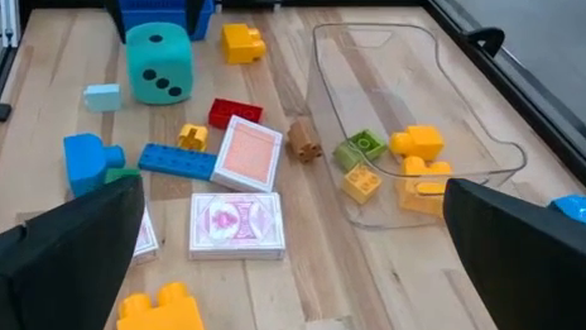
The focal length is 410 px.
If something is placed just right of the yellow brick seen at 360,182 in the picture, is it on the side of the yellow brick seen at 360,182 that faces the teal die seen at 158,41? No
If the arm picks up the yellow brick seen at 360,182 and sets it down on the teal die seen at 158,41, is its sideways motion in the image rightward? No
If this image loads line by line from the top down, which of the teal die seen at 158,41 or the yellow brick seen at 360,182 appears on screen first? The teal die
